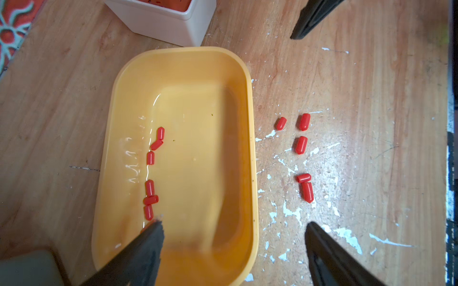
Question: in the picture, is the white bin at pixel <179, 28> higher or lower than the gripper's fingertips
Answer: higher

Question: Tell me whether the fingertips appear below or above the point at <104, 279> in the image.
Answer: above

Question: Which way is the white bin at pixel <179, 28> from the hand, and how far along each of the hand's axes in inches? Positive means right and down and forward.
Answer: -2.9, -4.6, 8.3

